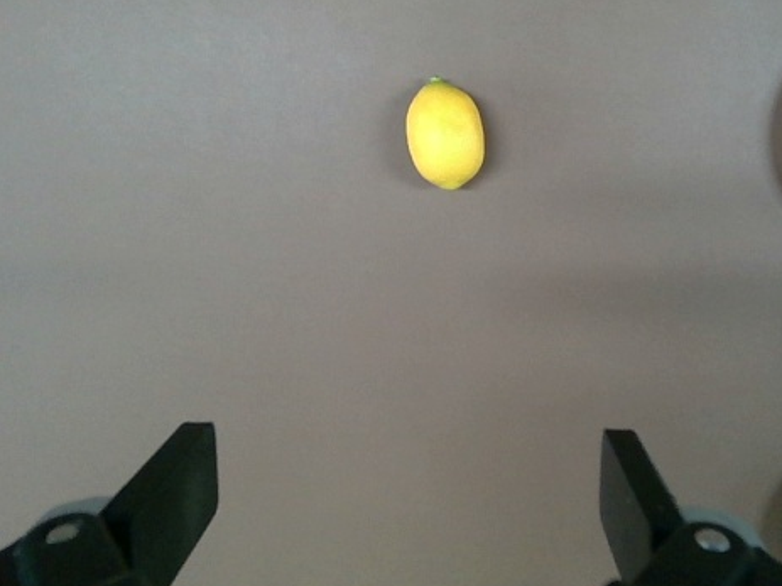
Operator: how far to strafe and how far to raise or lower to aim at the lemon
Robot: right 3 millimeters / up 103 millimeters
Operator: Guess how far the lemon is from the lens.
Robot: 522 millimeters
